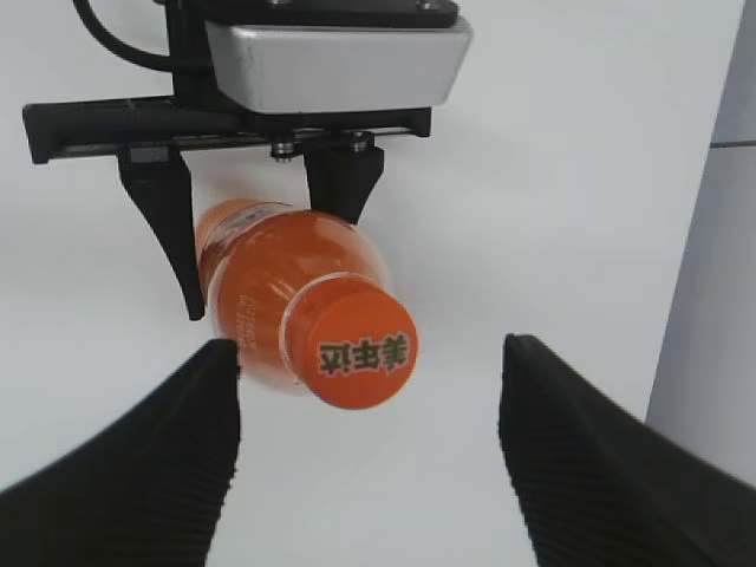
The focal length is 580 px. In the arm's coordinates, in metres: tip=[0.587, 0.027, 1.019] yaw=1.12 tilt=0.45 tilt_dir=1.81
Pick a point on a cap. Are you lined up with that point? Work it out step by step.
Cap: pixel (352, 345)
Going straight down, the gripper lands at: (353, 363)
Offset right in the picture ≈ 0.000 m
Offset up in the picture ≈ 0.004 m
Picture right, in the arm's axes = (cos(yaw), sin(yaw)) = (cos(1.12), sin(1.12)) = (0.436, 0.900)
Picture up, in the arm's axes = (-sin(yaw), cos(yaw)) = (-0.900, 0.436)
Move = offset right × picture right + offset up × picture up = 0.000 × (0.436, 0.900) + 0.004 × (-0.900, 0.436) = (-0.004, 0.002) m
Goal = tip + move = (0.587, 0.027) + (-0.004, 0.002) = (0.583, 0.029) m
Distance to move = √((-0.004)² + 0.002²) = 0.004 m
Lined up (within 0.02 m)? 0.004 < 0.02, so yes
